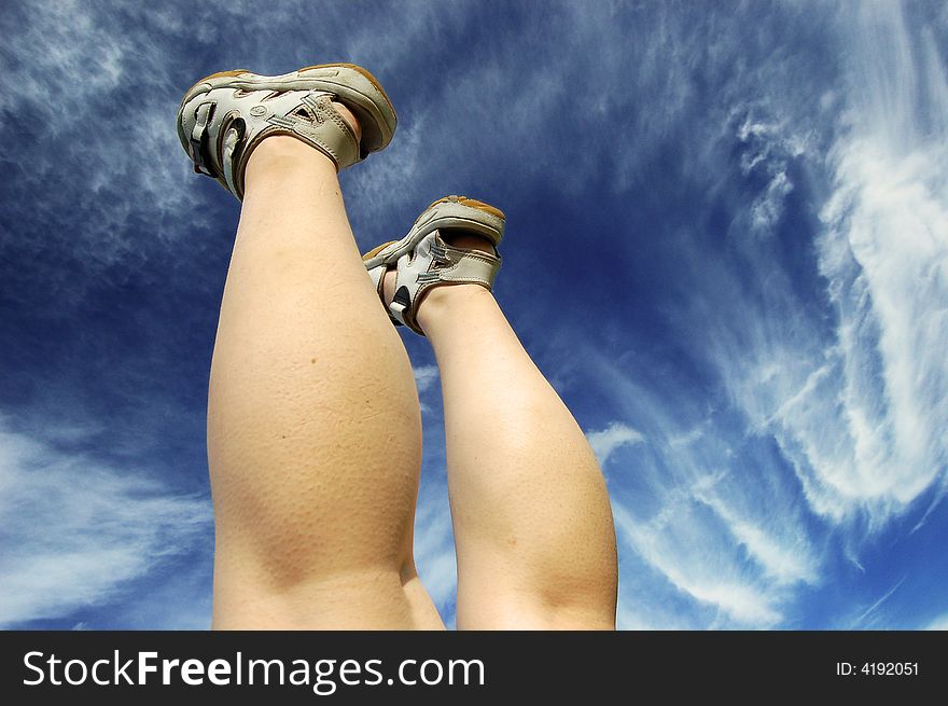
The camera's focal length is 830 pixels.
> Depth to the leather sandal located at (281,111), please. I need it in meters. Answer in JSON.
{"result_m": 0.821}
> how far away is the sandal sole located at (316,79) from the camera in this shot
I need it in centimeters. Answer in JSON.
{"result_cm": 86.3}
